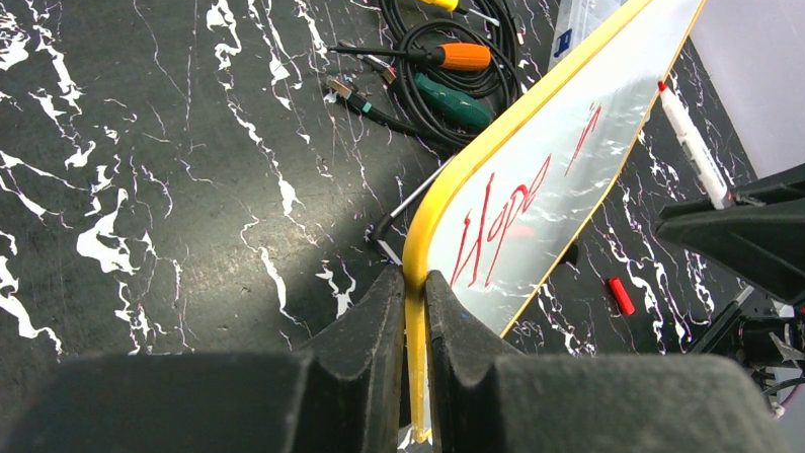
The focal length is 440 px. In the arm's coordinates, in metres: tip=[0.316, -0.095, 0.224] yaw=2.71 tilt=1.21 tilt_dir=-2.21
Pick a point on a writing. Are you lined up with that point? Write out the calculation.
Writing: at (504, 223)
Spot straight below the gripper: (285, 313)
Offset right in the image ~ 0.049 m
Offset up in the image ~ 0.027 m
Image right, in the arm's axes = (cos(yaw), sin(yaw)) = (cos(2.71), sin(2.71)) = (-0.908, 0.418)
Image up, in the arm's axes = (-sin(yaw), cos(yaw)) = (-0.418, -0.908)
Move = offset right * image right + offset up * image up = 0.049 * (-0.908, 0.418) + 0.027 * (-0.418, -0.908) = (-0.056, -0.004) m
Goal = tip + move = (0.316, -0.095) + (-0.056, -0.004) = (0.260, -0.099) m
Distance to move = sqrt((-0.056)**2 + (-0.004)**2) = 0.056 m
Lined up (within 0.02 m)? 0.056 >= 0.02, so no
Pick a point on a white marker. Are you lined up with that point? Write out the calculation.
White marker: at (692, 142)
Spot straight below the gripper: (285, 313)
Offset right in the image ~ 0.161 m
Offset up in the image ~ 0.082 m
Image right, in the arm's axes = (cos(yaw), sin(yaw)) = (cos(2.71), sin(2.71)) = (-0.908, 0.418)
Image up, in the arm's axes = (-sin(yaw), cos(yaw)) = (-0.418, -0.908)
Move = offset right * image right + offset up * image up = 0.161 * (-0.908, 0.418) + 0.082 * (-0.418, -0.908) = (-0.180, -0.007) m
Goal = tip + move = (0.316, -0.095) + (-0.180, -0.007) = (0.136, -0.102) m
Distance to move = sqrt((-0.180)**2 + (-0.007)**2) = 0.180 m
Lined up (within 0.02 m)? 0.180 >= 0.02, so no
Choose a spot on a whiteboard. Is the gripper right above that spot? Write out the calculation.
Whiteboard: at (515, 195)
Spot straight below the gripper: (285, 313)
Offset right in the image ~ 0.047 m
Offset up in the image ~ 0.036 m
Image right, in the arm's axes = (cos(yaw), sin(yaw)) = (cos(2.71), sin(2.71)) = (-0.908, 0.418)
Image up, in the arm's axes = (-sin(yaw), cos(yaw)) = (-0.418, -0.908)
Move = offset right * image right + offset up * image up = 0.047 * (-0.908, 0.418) + 0.036 * (-0.418, -0.908) = (-0.058, -0.013) m
Goal = tip + move = (0.316, -0.095) + (-0.058, -0.013) = (0.258, -0.108) m
Distance to move = sqrt((-0.058)**2 + (-0.013)**2) = 0.059 m
Lined up (within 0.02 m)? 0.059 >= 0.02, so no
